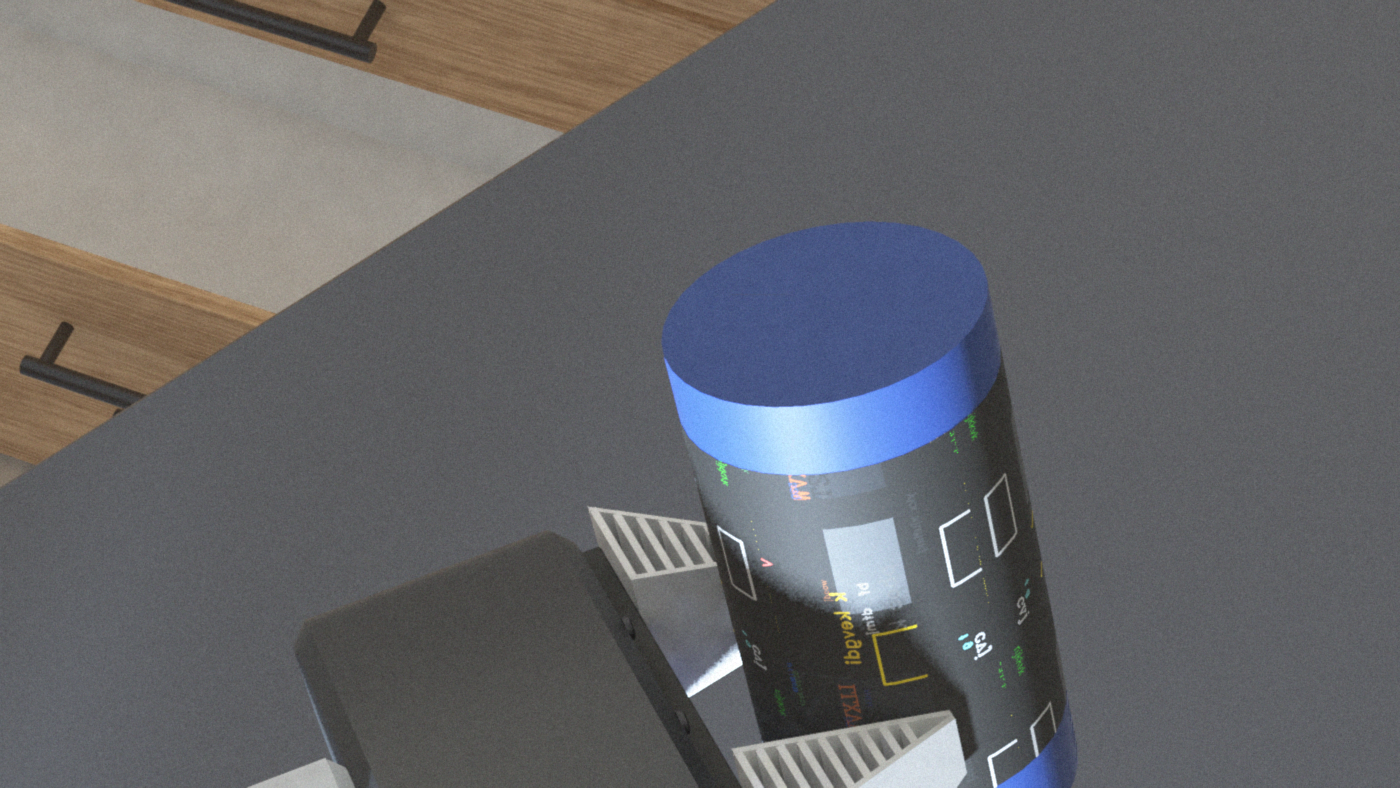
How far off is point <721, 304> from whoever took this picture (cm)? 66.5 cm
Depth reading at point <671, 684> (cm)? 69.2 cm
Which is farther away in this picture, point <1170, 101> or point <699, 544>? point <1170, 101>
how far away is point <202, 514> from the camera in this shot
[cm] 113.1 cm
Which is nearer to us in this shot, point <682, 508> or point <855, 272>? point <855, 272>
